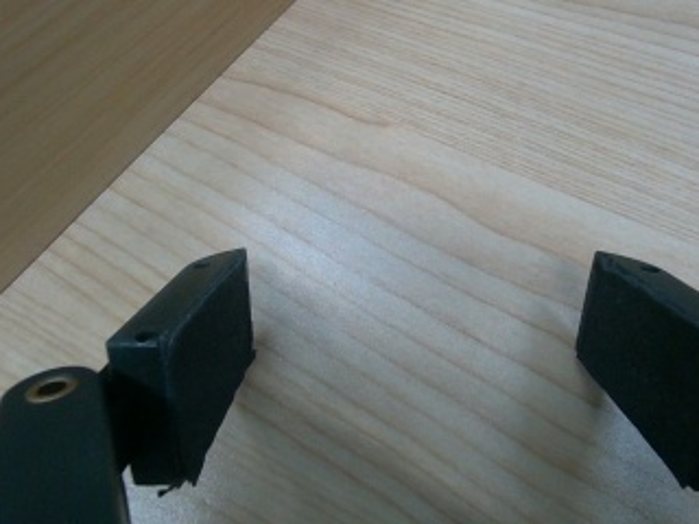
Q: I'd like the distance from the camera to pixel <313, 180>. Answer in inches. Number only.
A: 4.9
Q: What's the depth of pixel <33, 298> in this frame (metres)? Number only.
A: 0.112
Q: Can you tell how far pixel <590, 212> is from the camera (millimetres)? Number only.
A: 117
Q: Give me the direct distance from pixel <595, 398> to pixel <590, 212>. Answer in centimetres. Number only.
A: 4.7
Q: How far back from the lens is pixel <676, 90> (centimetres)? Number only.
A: 13.6
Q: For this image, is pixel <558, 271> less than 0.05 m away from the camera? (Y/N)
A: N
